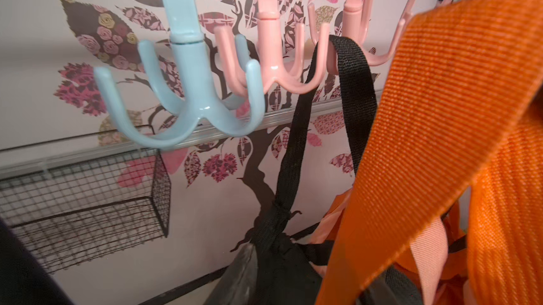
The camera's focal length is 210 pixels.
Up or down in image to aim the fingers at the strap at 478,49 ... Up
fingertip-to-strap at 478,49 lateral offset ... 1.8 inches to the right
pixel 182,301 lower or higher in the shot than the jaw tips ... Lower
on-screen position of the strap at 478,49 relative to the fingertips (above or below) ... Above
